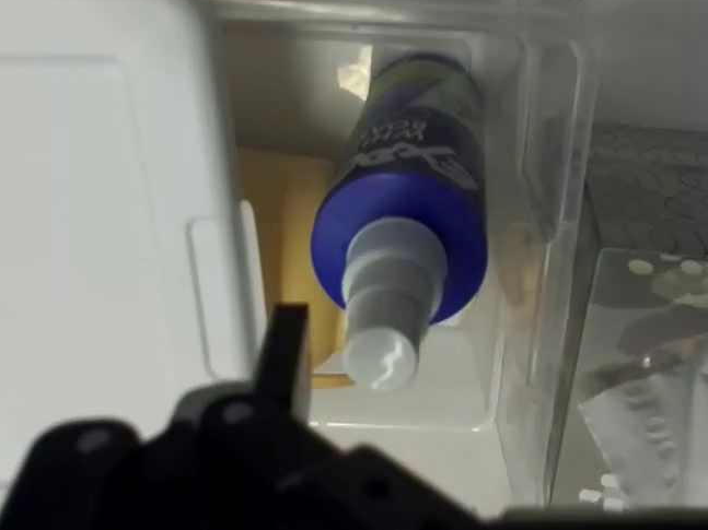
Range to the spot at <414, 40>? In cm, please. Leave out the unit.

34.0

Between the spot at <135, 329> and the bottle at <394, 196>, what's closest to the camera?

bottle at <394, 196>

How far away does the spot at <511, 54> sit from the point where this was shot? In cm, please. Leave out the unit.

33.9

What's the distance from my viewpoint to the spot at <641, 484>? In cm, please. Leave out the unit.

24.3

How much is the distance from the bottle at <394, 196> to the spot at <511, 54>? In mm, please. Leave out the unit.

152

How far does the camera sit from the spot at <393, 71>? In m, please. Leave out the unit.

0.321

